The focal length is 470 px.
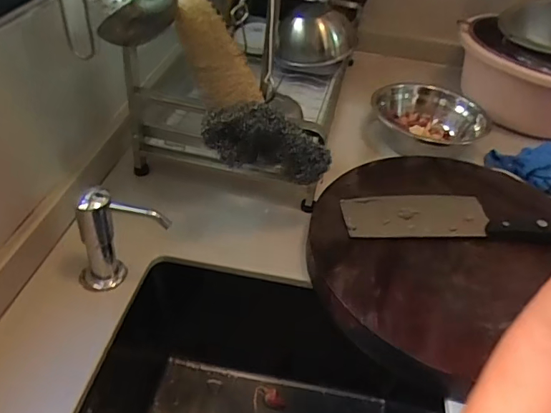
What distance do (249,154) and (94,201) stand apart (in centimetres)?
16.8

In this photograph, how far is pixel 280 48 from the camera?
37.65 inches

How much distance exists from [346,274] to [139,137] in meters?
0.34

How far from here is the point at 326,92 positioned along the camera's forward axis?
0.86 m

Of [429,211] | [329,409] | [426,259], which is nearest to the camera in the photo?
[426,259]

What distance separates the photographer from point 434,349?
0.46 m

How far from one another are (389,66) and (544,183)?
1.740 ft

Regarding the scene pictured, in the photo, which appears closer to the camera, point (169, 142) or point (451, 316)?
point (451, 316)

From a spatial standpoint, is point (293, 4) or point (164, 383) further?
point (293, 4)

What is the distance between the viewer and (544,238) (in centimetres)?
57.6

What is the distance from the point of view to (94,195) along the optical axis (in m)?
0.48

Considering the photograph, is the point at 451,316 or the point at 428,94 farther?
the point at 428,94

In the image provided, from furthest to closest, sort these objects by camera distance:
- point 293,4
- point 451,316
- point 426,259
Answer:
point 293,4 > point 426,259 > point 451,316

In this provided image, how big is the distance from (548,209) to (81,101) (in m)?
0.62

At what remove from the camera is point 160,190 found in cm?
68.6

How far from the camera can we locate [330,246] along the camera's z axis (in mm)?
556

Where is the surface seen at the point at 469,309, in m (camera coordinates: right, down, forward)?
(0.207, 0.110, 0.503)

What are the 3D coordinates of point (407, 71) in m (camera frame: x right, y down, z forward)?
(0.327, -0.334, 1.166)

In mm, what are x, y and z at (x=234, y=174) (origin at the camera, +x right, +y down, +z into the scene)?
(-56, -44, 645)

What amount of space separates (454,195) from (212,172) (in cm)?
33.4

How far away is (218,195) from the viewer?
670 millimetres

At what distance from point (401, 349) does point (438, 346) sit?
3.8 centimetres

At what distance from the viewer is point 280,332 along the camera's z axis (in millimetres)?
739
